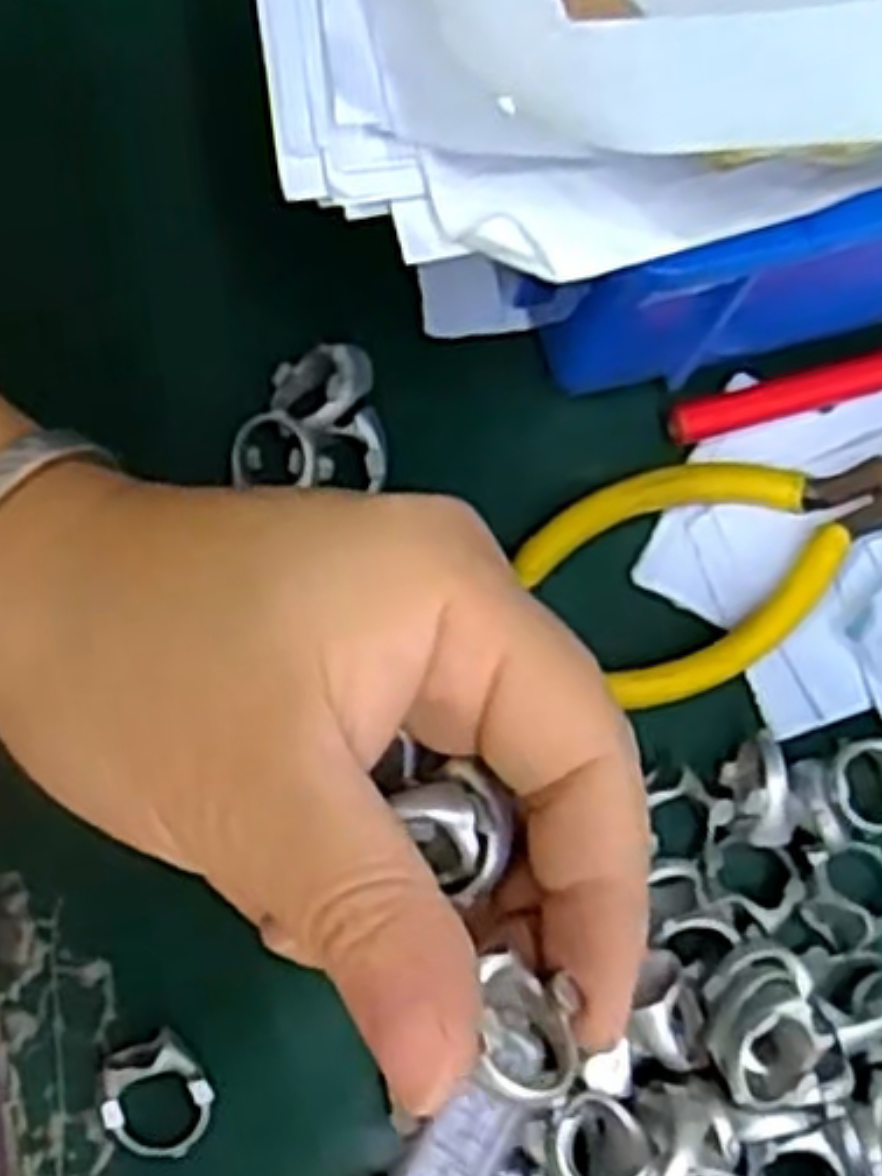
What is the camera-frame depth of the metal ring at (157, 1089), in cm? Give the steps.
Opposite edges: (166, 1031), (167, 1163)
Actual size parallel to the image plane: about 2.6 cm
Apparent size = sqrt((167 - 166)^2 + (1163 - 1031)^2) = 132 px
Focal length: about 1430 px
Depth = focal length * actual size / apparent size = 1430 * 2.6 / 132 = 28.2 cm
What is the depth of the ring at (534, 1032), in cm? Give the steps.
Opposite edges: (519, 956), (522, 1105)
Actual size parallel to the image plane: about 2.1 cm
Apparent size = sqrt((522 - 519)^2 + (1105 - 956)^2) = 149 px
Depth = focal length * actual size / apparent size = 1430 * 2.1 / 149 = 20.2 cm
